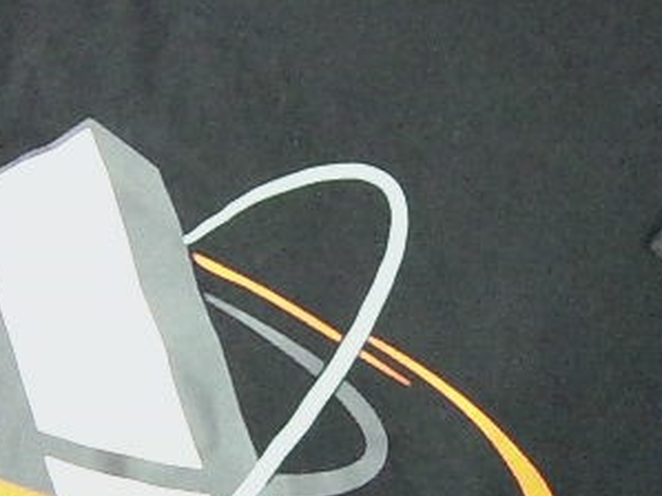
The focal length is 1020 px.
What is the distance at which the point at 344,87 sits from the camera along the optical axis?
0.246 metres

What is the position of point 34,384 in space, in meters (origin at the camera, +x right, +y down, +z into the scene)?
(-0.072, 0.033, 0.248)

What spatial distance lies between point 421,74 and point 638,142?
2.06 inches

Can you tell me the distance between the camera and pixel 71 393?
0.806 ft

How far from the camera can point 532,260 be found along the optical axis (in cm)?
22.9

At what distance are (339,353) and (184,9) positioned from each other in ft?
0.311

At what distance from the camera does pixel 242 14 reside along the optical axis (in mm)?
256

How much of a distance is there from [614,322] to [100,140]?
0.131 m

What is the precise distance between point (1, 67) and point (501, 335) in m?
0.144

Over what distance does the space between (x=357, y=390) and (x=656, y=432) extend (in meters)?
0.066

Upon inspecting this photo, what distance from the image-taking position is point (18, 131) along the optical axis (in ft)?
0.860

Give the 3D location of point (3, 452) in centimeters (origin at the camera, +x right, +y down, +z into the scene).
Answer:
(-7.9, 4.9, 24.7)

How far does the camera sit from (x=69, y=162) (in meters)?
0.257

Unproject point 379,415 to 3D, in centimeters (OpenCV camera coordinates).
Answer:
(1.1, 3.8, 23.0)

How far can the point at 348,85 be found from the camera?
0.246 m

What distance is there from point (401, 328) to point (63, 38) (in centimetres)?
11.4

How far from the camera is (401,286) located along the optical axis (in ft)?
0.769

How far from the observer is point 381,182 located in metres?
0.240

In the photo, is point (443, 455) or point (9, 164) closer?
point (443, 455)

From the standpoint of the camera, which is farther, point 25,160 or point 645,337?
point 25,160
